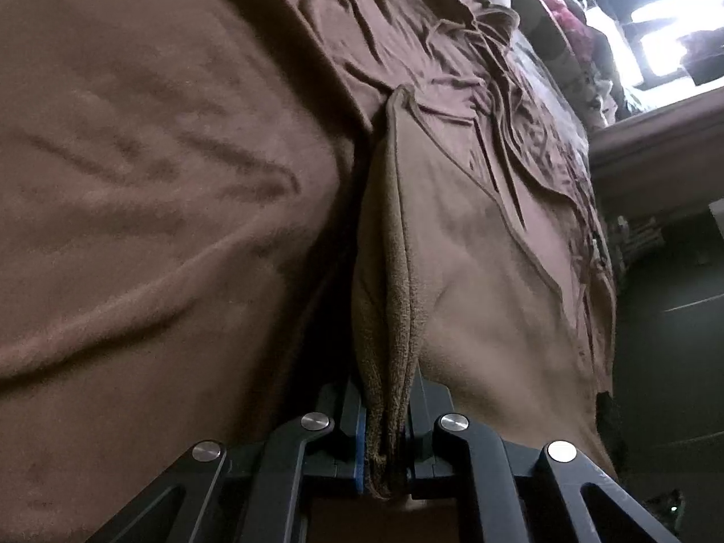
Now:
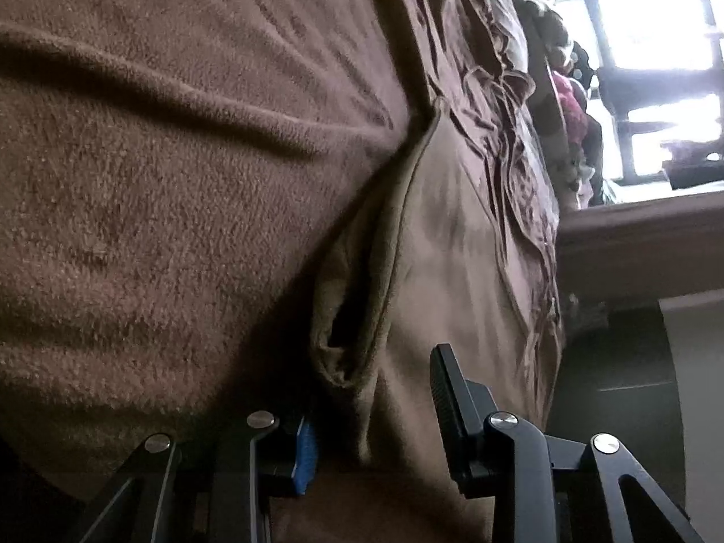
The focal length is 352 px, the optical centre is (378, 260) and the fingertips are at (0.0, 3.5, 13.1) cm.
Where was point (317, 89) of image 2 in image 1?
[167, 219]
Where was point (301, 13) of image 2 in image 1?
[132, 125]
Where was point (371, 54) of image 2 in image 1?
[253, 103]
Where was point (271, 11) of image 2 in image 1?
[88, 158]
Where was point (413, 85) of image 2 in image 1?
[333, 104]
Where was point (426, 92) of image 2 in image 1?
[352, 106]
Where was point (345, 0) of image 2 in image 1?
[200, 59]
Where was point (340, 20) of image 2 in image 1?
[194, 92]
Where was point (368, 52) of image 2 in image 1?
[246, 104]
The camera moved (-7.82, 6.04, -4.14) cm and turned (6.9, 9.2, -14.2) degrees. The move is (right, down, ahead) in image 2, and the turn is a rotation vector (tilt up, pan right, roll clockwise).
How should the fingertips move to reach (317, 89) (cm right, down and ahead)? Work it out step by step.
In image 1: (167, 219)
Lens distortion: too large to triangulate
Depth by eye ≈ 16.4 cm
Right of the camera ≈ -3.2 cm
Down from the camera ≈ -8.8 cm
Offset = (right, down, depth) − fingertips = (-3.2, -8.8, 16.4) − (0.0, 3.5, 13.1) = (-3.2, -12.3, 3.3) cm
If I closed now, would that point be between the fingertips? no
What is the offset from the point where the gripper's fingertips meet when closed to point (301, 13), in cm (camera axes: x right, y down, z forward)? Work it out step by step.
In image 1: (132, 125)
Lens distortion: too large to triangulate
Depth by eye ≈ 16.0 cm
Right of the camera ≈ -4.4 cm
Down from the camera ≈ -14.0 cm
Offset = (right, down, depth) − fingertips = (-4.4, -14.0, 16.0) − (0.0, 3.5, 13.1) = (-4.4, -17.5, 2.9) cm
If I closed now, would that point be between the fingertips? no
